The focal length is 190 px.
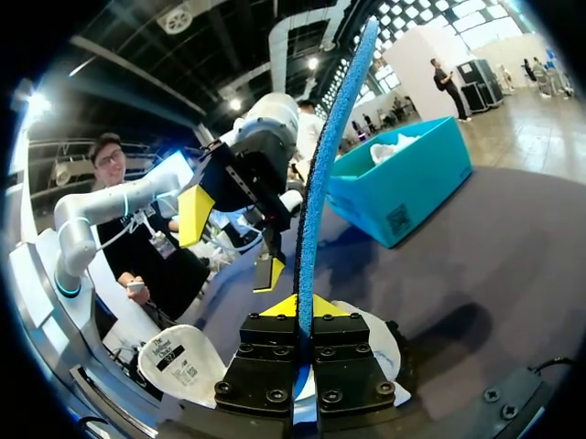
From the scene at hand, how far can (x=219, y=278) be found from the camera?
816 millimetres

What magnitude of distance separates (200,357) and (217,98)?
7.120 metres

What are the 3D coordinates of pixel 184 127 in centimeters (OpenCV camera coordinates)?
(-405.2, -324.5, 489.1)

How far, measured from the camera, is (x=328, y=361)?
60mm

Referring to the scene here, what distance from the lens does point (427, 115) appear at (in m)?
4.164

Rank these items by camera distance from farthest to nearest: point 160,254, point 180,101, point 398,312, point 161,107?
point 180,101 → point 161,107 → point 160,254 → point 398,312

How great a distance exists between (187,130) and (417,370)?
7.248 meters

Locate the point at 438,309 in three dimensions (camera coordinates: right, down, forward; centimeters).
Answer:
(15.3, 9.8, 16.9)

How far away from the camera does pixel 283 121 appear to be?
9.96 inches

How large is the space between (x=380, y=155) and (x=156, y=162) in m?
7.206

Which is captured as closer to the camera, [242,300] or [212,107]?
[242,300]

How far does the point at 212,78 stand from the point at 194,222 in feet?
21.219

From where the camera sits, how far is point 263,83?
215.30 inches

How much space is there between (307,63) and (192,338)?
801.7 cm

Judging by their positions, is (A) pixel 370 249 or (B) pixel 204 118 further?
(B) pixel 204 118

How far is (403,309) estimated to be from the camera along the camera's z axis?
0.666ft

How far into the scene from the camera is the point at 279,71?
503.5cm

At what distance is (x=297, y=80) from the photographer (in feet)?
20.099

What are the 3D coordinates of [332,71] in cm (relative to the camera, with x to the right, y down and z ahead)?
(107.8, -617.4, 591.8)

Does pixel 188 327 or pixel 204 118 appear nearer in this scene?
pixel 188 327

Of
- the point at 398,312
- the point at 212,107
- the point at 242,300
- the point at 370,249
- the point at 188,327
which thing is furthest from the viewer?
the point at 212,107

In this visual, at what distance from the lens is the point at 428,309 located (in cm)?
17.9

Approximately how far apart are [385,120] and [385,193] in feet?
25.064
